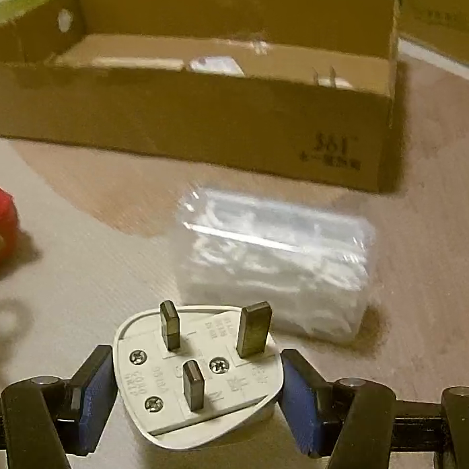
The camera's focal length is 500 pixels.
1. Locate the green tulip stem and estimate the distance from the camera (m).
This photo doesn't show any green tulip stem.
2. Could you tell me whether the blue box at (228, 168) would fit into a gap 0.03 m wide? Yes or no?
There isn't a blue box in this view.
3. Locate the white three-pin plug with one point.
(194, 371)
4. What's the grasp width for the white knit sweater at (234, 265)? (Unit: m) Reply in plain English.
I can't spot any white knit sweater.
